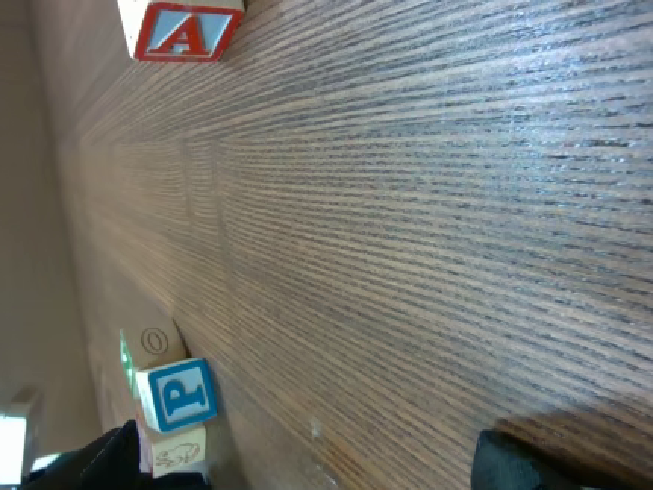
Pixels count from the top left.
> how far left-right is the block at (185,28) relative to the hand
Centering the tool tip on the block at (185,28) calls for a sideways translation of 1.5 inches left.
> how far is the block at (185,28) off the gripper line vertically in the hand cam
Measured in the wrist cam image, the block at (185,28)'s vertical distance from the end effector's aim line is 3.0 inches up.
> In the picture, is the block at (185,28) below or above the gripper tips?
The block at (185,28) appears above the gripper tips in the picture.
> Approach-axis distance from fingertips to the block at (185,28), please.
In the pointing direction, the distance still to close between the jaws and the block at (185,28) is 3.6 inches.
